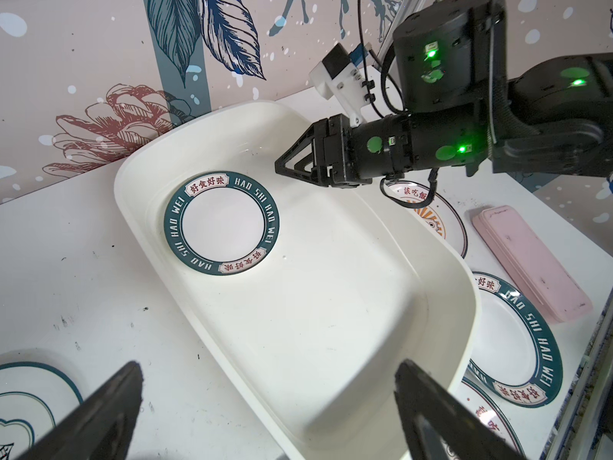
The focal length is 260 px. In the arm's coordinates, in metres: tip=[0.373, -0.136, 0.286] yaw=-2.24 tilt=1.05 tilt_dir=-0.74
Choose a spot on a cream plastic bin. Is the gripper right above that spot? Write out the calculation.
Cream plastic bin: pixel (358, 296)
Where the gripper would land: (242, 394)
Offset right in the image ≈ 0.177 m
Offset up in the image ≈ 0.124 m
Image right, in the arm's axes = (cos(yaw), sin(yaw)) = (cos(-2.24), sin(-2.24)) = (-0.620, -0.784)
Image up, in the arm's axes = (-sin(yaw), cos(yaw)) = (0.784, -0.620)
Move = offset right · image right + offset up · image up = 0.177 · (-0.620, -0.784) + 0.124 · (0.784, -0.620) = (-0.013, -0.216) m
New position = tip + move = (0.373, -0.136) + (-0.013, -0.216) = (0.360, -0.352) m
Length of the move = √((-0.013)² + (-0.216)²) = 0.216 m
Lined up (within 0.02 m)? 0.216 ≥ 0.02, so no
